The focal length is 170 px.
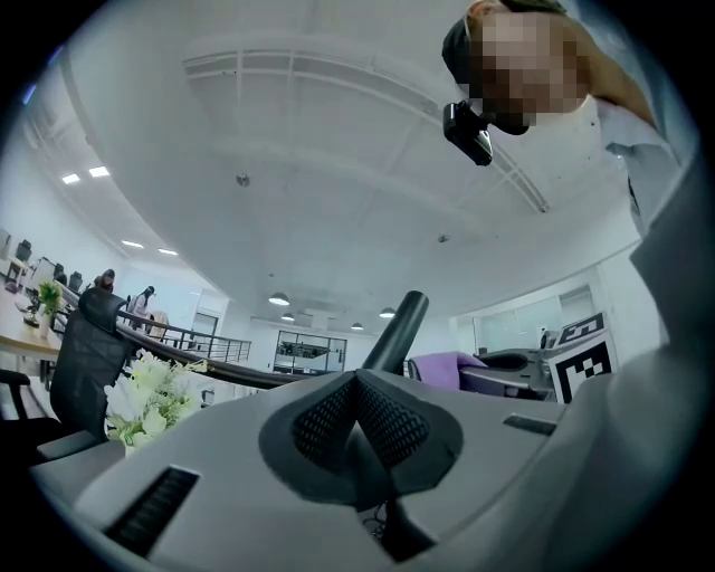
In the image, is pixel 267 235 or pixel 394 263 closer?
pixel 267 235

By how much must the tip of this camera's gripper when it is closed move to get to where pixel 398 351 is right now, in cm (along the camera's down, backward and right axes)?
(3.1, -9.6, 4.4)

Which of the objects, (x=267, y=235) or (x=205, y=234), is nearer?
(x=205, y=234)

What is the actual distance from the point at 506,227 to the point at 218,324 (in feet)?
25.509

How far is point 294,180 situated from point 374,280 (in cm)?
360.3

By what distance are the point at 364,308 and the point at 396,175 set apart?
567.8cm

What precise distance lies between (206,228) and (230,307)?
3125 millimetres

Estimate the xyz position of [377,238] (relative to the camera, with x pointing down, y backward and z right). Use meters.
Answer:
(-1.030, -3.602, 0.413)

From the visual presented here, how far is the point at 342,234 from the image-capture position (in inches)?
139.74

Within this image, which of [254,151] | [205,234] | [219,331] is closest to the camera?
[254,151]

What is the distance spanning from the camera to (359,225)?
328.4 cm

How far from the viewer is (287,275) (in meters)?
5.107

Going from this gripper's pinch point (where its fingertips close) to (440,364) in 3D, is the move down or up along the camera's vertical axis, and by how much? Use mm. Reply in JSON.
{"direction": "down", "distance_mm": 48}

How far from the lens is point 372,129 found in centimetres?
166.1

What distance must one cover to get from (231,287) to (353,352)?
557.7 cm

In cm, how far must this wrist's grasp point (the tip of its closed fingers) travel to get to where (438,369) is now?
13.1

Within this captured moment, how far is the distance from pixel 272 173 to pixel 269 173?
0.125ft

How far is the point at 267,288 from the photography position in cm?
590.0

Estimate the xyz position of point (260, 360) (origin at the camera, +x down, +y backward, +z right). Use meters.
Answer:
(3.085, -6.085, -4.004)

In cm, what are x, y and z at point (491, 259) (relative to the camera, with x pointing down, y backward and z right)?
(-66.8, -368.8, 342.6)

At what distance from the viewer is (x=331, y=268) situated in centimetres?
476.2

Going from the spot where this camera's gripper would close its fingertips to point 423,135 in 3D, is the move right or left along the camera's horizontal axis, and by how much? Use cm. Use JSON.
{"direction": "right", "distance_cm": 82.7}

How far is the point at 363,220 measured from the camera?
318.4 cm

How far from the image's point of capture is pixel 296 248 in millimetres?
4012

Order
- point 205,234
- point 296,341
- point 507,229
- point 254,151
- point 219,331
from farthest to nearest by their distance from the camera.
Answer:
point 296,341 > point 219,331 > point 507,229 > point 205,234 > point 254,151

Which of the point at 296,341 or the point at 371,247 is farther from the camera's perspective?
the point at 296,341

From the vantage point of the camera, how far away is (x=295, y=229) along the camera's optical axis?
11.276 ft
